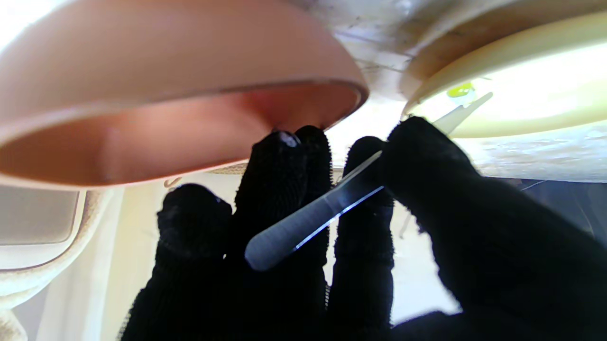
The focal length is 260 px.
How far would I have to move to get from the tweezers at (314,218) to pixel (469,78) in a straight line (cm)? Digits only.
6.7
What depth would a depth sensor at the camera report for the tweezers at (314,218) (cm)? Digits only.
8.2
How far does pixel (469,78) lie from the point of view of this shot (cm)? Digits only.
8.3
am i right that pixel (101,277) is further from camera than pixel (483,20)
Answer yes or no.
yes
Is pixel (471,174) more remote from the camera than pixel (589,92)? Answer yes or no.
no
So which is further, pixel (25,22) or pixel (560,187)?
pixel (560,187)
